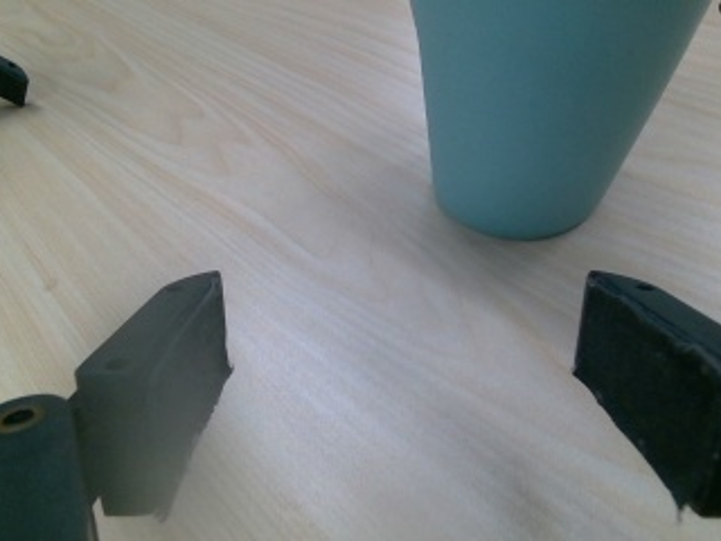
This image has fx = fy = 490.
additional distance point (406, 80) beyond point (537, 386): 11.0 cm
point (28, 116) vs point (465, 397) nearer: point (465, 397)
camera proximity point (129, 424) vs point (199, 131): point (129, 424)
viewer distance to point (478, 323): 16.7 cm
Euclidean distance point (129, 424) to point (406, 80): 23.8 cm
